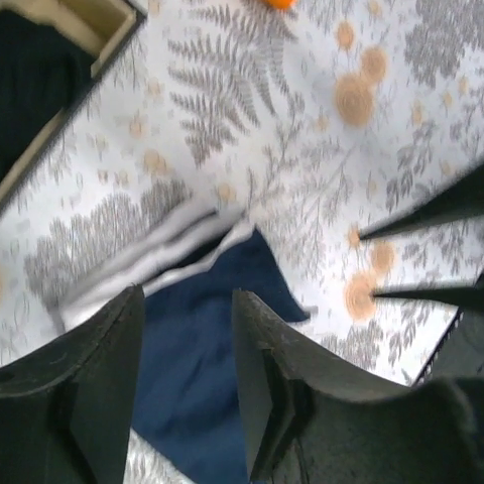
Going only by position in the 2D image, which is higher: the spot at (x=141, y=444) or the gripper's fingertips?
the gripper's fingertips

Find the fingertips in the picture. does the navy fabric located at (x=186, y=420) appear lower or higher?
lower

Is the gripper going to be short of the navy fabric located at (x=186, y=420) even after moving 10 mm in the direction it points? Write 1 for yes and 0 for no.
1

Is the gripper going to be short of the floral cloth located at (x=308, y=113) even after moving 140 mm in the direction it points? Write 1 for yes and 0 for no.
1

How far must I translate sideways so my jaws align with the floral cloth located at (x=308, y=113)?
97 mm right

